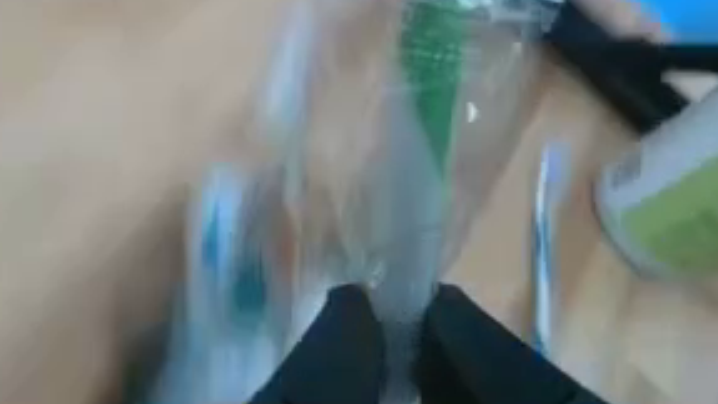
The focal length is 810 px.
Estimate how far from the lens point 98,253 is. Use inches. Maybe 15.9 in.
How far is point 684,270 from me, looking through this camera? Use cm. It's 62.0 cm away.
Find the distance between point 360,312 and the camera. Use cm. About 9.6 cm.
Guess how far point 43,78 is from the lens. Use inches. 17.1 in, roughly.
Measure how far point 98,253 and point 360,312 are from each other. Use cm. 33.4 cm or so.
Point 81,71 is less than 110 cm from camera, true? Yep.
